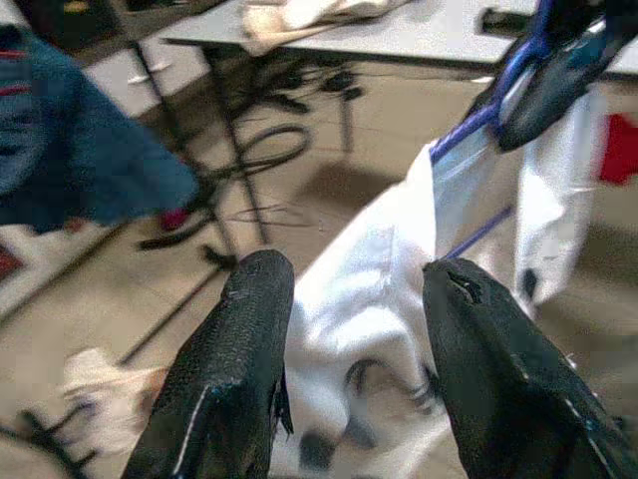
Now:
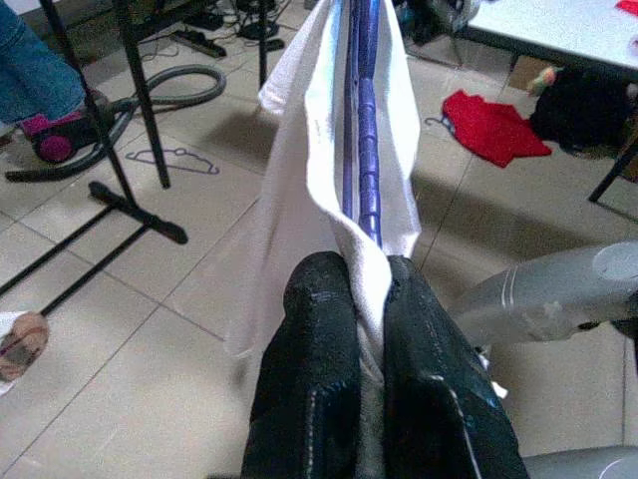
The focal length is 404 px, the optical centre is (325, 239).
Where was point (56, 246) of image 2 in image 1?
[176, 308]
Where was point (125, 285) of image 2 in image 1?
hidden
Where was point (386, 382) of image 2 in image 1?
on the gripper
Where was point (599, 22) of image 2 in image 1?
out of view
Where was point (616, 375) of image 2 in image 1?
out of view
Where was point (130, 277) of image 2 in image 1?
hidden
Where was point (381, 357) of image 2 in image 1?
on the gripper
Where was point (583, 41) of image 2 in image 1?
out of view
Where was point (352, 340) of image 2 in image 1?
on the gripper
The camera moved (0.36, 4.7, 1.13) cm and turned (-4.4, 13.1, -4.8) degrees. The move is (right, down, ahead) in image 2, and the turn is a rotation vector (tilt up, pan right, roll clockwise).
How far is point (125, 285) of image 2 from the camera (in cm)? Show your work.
Match in image 1: hidden, so can't triangulate
Estimated depth ≈ 104.3 cm
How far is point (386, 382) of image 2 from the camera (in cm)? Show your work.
Match in image 1: it moves with the camera, so can't triangulate
Estimated depth ≈ 6.2 cm
